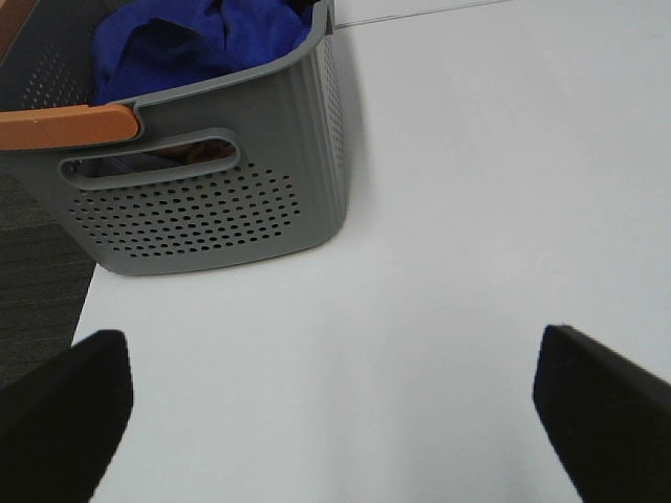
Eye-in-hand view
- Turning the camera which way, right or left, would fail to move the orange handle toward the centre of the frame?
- Right.
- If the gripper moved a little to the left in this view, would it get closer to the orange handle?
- Yes.
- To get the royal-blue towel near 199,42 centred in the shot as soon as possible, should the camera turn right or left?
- Left.
